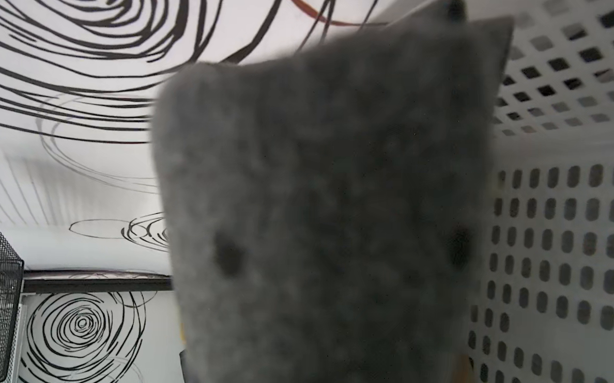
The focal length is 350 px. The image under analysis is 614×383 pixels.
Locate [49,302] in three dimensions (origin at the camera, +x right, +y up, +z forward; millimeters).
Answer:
(-653, -264, 868)

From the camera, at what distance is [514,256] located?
20.3cm

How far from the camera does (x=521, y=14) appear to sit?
128 mm

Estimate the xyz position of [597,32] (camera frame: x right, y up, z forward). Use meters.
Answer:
(0.099, 0.050, 0.121)

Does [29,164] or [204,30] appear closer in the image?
[204,30]

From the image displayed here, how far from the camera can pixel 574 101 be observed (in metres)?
0.155

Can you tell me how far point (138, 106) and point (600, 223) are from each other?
0.300 metres

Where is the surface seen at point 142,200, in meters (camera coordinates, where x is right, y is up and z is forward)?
(-0.215, -0.013, 0.456)

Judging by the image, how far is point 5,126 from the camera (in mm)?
285

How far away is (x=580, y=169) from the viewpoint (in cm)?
18.1

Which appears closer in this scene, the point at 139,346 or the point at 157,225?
the point at 157,225

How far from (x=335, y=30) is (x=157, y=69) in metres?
0.117

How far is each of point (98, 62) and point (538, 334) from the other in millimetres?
299

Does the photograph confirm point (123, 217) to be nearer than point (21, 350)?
Yes

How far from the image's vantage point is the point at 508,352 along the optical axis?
0.640 feet

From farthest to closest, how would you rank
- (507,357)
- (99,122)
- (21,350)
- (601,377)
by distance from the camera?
1. (21,350)
2. (99,122)
3. (507,357)
4. (601,377)

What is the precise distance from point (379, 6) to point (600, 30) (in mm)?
103

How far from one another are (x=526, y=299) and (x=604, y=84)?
0.365 feet

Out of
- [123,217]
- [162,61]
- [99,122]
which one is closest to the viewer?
[162,61]

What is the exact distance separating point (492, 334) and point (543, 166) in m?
0.097

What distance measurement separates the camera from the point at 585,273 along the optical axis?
170 millimetres

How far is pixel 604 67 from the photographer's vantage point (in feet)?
0.435

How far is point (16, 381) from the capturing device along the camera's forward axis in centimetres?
76.1
